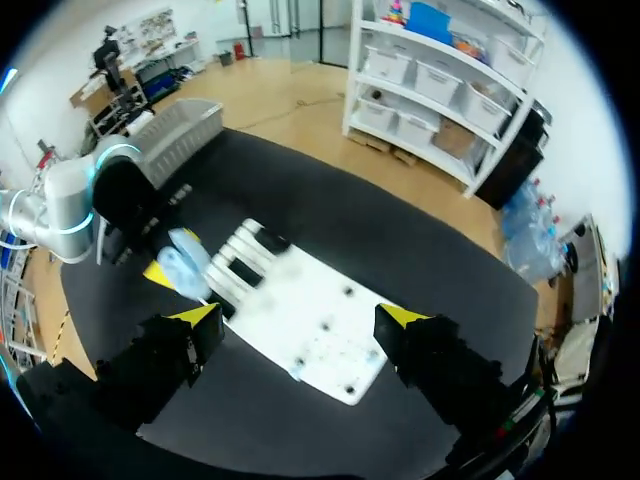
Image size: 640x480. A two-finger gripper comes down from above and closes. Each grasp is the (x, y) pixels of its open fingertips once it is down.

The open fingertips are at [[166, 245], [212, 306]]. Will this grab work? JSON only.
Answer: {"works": true}

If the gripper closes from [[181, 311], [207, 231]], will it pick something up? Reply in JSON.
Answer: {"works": true}

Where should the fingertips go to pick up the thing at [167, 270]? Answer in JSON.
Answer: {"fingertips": [[167, 299], [194, 231]]}

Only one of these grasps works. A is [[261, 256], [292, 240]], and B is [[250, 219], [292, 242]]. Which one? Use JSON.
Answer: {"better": "A", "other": "finger_hits_object"}

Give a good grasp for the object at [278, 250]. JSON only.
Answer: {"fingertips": [[263, 257], [282, 234]]}

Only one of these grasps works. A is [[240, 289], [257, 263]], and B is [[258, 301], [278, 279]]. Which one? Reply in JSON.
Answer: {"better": "A", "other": "slips"}

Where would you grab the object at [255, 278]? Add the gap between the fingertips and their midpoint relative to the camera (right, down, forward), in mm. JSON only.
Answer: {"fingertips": [[239, 286], [256, 264]], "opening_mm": 42, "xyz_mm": [-85, 61, 294]}

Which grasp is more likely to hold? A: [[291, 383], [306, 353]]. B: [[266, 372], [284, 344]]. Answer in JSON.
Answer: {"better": "A", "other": "misses"}

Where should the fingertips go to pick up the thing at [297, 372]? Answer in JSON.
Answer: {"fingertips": [[289, 358], [309, 376]]}

